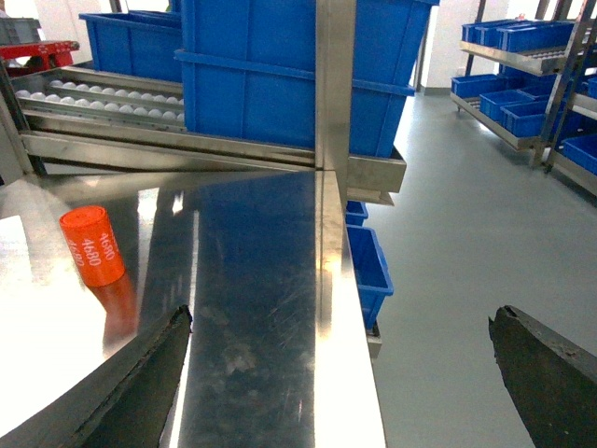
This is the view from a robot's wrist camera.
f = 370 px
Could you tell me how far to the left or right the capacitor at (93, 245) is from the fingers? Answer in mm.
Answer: left: 243
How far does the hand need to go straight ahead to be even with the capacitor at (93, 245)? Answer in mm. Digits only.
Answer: 262
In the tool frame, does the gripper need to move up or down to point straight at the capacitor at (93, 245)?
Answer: down
